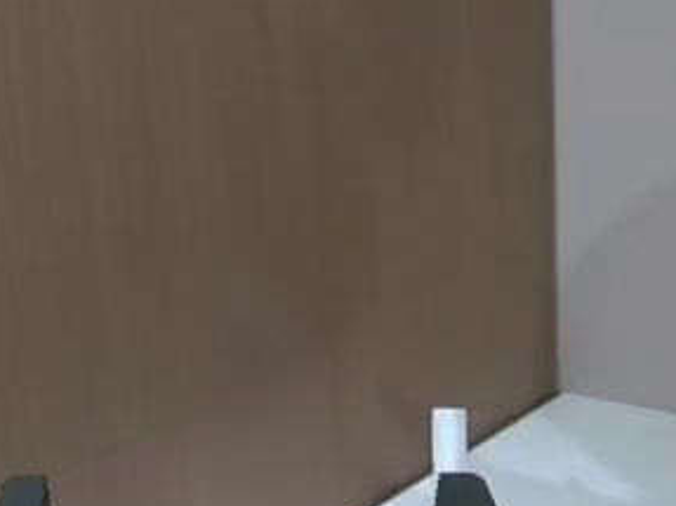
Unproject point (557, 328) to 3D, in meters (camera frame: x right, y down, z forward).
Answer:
(0.182, 0.065, 0.810)

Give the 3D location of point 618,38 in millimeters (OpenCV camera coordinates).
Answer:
(204, -157, 728)

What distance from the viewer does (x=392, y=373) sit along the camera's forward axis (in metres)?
0.640

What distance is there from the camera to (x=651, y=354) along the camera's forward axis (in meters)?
0.762

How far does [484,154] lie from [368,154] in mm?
133

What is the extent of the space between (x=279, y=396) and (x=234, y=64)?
195 millimetres

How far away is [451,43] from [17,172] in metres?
0.348

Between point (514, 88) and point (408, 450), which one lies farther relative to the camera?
point (514, 88)

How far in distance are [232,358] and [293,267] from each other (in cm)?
7.0

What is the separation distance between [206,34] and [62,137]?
0.345 ft

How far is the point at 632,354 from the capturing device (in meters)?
0.772

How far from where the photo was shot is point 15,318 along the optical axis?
0.408 m

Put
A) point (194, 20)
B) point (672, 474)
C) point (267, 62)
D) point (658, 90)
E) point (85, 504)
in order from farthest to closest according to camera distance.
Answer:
1. point (658, 90)
2. point (672, 474)
3. point (267, 62)
4. point (194, 20)
5. point (85, 504)

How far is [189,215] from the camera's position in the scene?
0.486 m

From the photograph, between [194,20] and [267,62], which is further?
[267,62]

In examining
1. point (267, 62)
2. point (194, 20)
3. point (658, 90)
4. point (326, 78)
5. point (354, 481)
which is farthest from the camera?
point (658, 90)

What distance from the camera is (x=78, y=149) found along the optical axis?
0.428 meters

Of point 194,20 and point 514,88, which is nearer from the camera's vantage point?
point 194,20

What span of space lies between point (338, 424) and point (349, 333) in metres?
0.060

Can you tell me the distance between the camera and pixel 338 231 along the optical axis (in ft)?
1.908

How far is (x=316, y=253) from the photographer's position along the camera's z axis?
56.9cm

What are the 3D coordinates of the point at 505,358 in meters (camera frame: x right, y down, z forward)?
(0.130, 0.085, 0.754)

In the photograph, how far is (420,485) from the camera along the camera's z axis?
2.164ft
